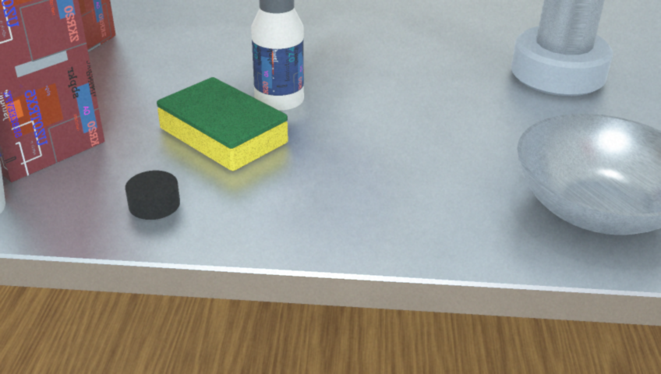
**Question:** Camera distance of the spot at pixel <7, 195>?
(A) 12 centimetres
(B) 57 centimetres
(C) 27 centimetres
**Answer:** B

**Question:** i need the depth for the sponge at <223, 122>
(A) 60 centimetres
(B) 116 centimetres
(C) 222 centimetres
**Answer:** A

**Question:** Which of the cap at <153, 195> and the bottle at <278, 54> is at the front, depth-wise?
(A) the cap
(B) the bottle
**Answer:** A

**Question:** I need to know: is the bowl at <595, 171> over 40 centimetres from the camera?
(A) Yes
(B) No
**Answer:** A

